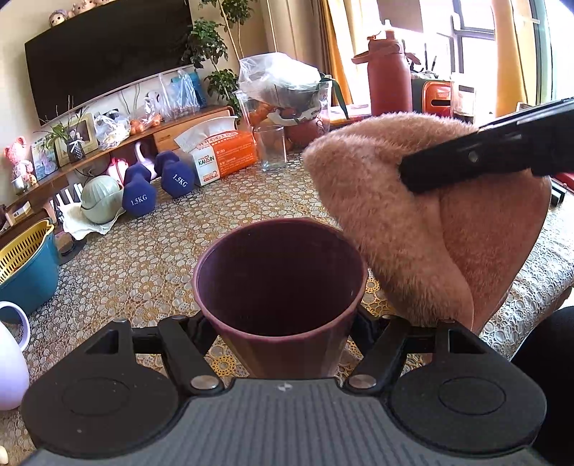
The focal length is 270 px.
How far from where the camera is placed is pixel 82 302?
0.27 metres

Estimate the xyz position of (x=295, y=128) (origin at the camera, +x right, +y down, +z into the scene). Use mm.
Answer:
(26, -235, 540)

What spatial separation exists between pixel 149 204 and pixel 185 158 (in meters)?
0.11

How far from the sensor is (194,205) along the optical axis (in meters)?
0.42

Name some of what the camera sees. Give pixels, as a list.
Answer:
- lace tablecloth (151,258)

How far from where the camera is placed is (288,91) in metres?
0.47

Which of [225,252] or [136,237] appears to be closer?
[225,252]

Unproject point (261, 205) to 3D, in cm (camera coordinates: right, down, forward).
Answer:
(-3.2, -4.9, 38.8)

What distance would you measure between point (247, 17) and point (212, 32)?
0.890ft

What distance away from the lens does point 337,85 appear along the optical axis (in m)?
0.49

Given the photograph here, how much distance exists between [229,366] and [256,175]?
369 millimetres

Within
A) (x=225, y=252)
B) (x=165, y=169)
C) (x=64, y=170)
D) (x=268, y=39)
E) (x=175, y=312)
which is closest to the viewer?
(x=225, y=252)

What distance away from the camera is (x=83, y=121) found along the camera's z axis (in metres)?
1.30

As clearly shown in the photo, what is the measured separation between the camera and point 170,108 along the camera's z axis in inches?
58.81

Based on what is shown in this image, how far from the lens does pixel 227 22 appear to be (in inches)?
52.00

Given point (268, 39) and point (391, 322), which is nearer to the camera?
point (391, 322)

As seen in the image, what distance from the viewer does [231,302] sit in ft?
0.44

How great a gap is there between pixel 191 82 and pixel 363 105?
1332 mm
